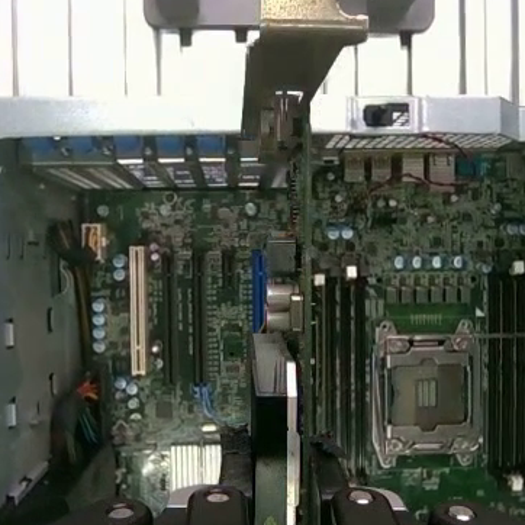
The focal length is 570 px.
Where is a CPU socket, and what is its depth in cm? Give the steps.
Location: (424, 376)
Endpoints: (425, 336), (427, 453)
Span in the image = sqrt((427 - 425)^2 + (453 - 336)^2) = 117 px
True span: about 8.2 cm
Depth = focal length * true span / span in the image = 570 * 8.2 / 117 = 39.9 cm
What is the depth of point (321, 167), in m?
0.390
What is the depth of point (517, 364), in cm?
39.9
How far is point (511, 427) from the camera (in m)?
0.399
